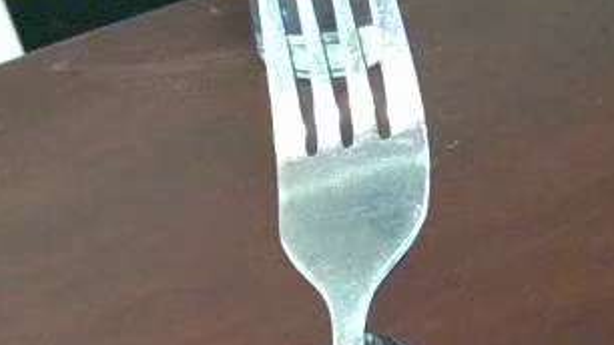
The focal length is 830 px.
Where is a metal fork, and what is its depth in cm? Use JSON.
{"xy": [354, 199], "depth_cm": 13.1}
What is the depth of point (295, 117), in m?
0.14
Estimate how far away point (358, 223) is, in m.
0.13
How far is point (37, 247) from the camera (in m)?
0.34
